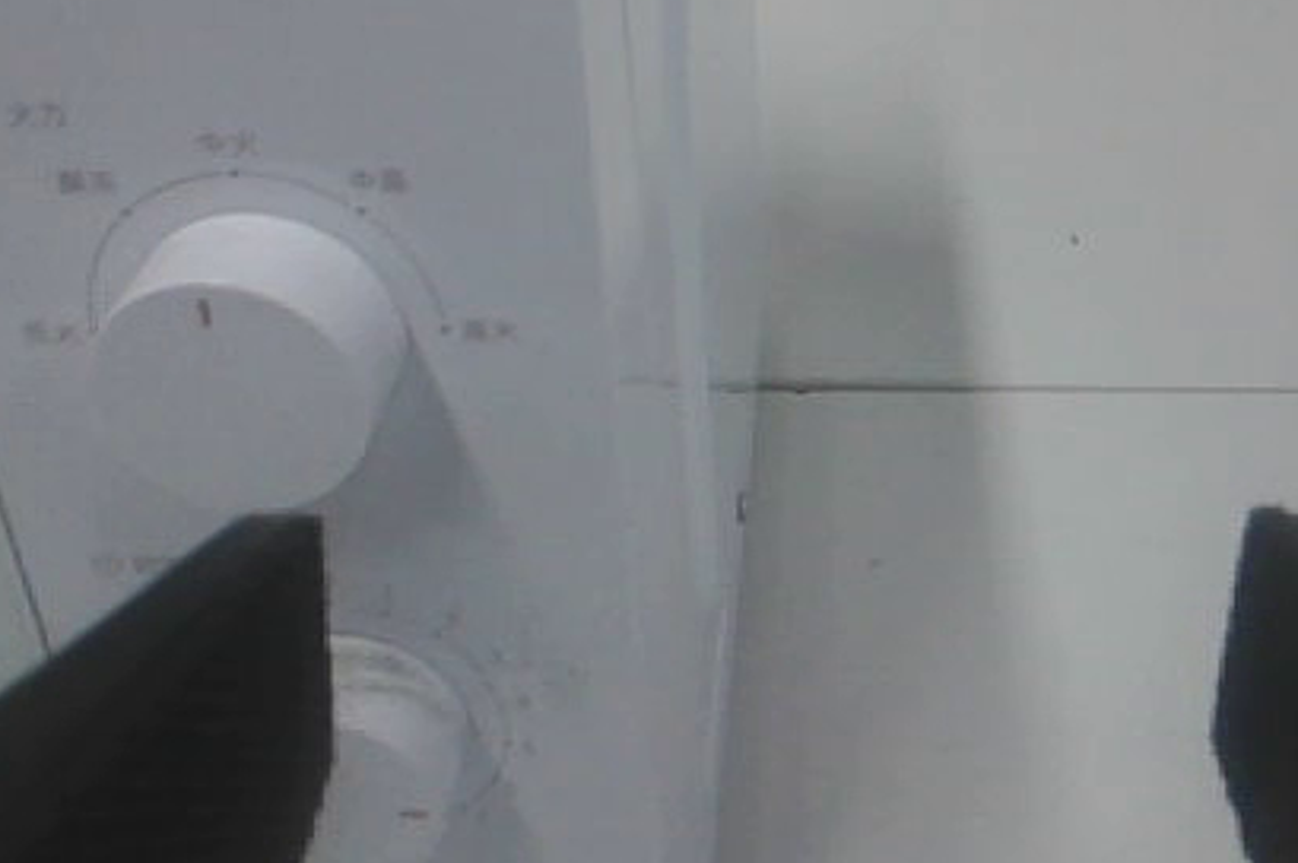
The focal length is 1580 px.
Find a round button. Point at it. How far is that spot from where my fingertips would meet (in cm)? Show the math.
Where the fingertips would meet: at (773, 628), depth: about 12.0 cm
Round button: at (252, 341), depth: about 20.0 cm
Forward = object depth - fingertip depth = 20.0 - 12.0 = 8.0 cm
Right of the fingertips: about -6.6 cm
Down from the fingertips: about -1.6 cm
Distance = sqrt(forward^2 + right^2 + down^2) = sqrt(8.0^2 + (-6.6)^2 + (-1.6)^2) = 10.5 cm
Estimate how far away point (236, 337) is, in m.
0.200
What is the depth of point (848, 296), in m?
0.572
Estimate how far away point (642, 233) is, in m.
0.250
